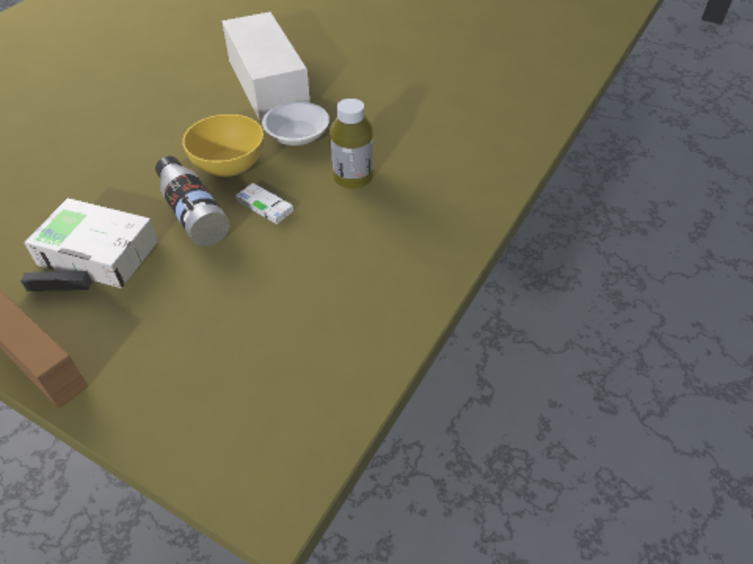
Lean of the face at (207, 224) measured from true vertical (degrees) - 1 degree
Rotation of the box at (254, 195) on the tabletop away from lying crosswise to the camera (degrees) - 38 degrees
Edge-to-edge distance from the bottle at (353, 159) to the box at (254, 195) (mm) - 69 millimeters
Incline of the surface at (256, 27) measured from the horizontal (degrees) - 0 degrees
